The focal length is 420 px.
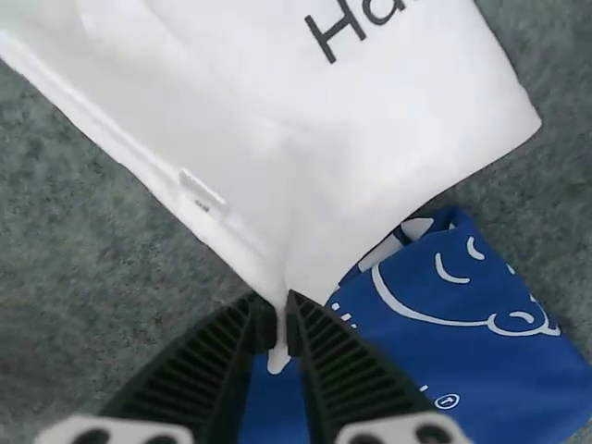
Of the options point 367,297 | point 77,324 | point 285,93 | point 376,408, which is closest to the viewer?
point 376,408

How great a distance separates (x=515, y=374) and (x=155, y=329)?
178mm

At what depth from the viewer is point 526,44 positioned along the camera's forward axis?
6.85 inches

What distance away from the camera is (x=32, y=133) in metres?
0.17

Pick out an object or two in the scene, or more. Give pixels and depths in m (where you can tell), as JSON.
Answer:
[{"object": "folded blue shirt", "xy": [436, 351], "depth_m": 0.193}, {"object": "white shirt", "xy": [277, 166]}]

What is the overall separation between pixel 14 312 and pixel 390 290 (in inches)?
6.99

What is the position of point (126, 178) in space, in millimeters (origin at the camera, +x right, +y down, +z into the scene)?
(-77, -19, 180)

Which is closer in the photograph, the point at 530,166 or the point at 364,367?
the point at 364,367

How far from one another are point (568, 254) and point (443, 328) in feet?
0.27

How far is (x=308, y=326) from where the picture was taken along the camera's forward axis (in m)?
0.11

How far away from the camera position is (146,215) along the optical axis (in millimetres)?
187

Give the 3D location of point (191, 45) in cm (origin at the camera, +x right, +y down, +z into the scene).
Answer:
(-4.1, -6.3, 15.0)

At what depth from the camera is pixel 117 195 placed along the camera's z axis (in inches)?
7.18

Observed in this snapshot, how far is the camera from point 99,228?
0.19 m

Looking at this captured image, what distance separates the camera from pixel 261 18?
14.9 centimetres

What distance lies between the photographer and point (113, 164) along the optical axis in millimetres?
177

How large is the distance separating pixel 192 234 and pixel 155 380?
11.1 cm

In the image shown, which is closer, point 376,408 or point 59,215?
point 376,408
